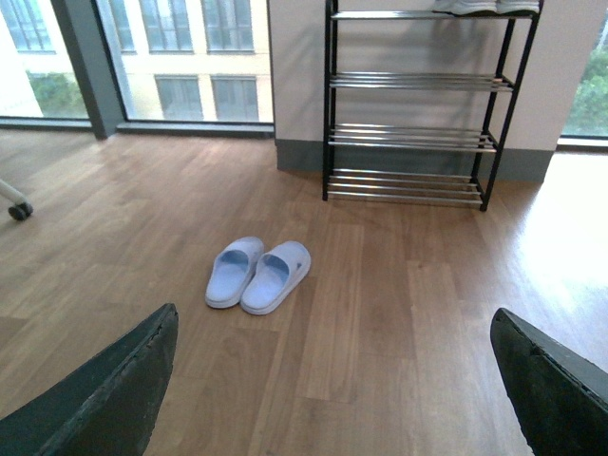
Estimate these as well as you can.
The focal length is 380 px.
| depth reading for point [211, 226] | 110.5 cm. |
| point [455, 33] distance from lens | 107.3 cm. |
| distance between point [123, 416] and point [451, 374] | 71.0 cm. |
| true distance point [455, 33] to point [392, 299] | 79.2 cm. |
